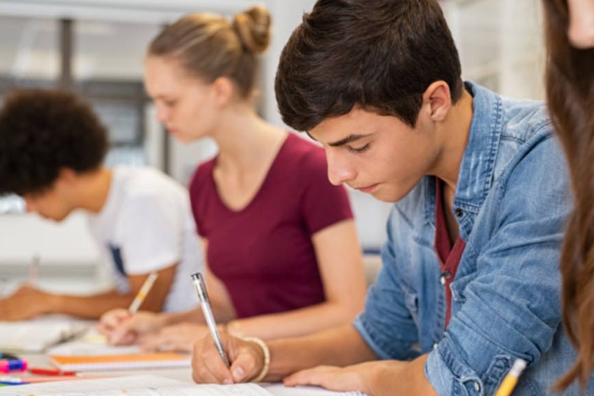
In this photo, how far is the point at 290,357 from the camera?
4.79 feet

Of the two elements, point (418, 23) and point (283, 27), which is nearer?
point (418, 23)

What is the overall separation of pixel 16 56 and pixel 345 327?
4646 millimetres

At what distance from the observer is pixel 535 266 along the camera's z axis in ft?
3.60

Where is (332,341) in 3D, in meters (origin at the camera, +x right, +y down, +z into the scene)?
(0.06, 0.25, 1.55)

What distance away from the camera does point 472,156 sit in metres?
1.24

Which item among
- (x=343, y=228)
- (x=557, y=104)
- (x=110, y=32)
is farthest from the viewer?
(x=110, y=32)

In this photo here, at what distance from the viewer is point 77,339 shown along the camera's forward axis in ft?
6.96

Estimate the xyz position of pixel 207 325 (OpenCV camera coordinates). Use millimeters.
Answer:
(-196, 279, 1950)

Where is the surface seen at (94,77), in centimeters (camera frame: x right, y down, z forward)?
(-134, -80, 597)

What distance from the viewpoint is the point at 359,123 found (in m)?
1.21

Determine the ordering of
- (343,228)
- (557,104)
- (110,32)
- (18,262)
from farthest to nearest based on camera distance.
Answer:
(110,32)
(18,262)
(343,228)
(557,104)

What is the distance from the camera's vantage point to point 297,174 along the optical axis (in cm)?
204

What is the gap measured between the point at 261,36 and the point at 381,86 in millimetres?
1136

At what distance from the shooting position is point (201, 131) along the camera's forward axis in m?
2.20

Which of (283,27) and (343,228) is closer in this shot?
(343,228)

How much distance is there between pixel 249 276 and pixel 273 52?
371 centimetres

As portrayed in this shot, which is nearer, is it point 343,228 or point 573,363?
point 573,363

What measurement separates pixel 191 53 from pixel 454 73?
42.8 inches

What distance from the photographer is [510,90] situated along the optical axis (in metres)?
3.89

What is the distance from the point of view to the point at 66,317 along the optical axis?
8.78 ft

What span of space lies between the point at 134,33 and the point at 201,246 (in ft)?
13.2

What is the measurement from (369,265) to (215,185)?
48 cm
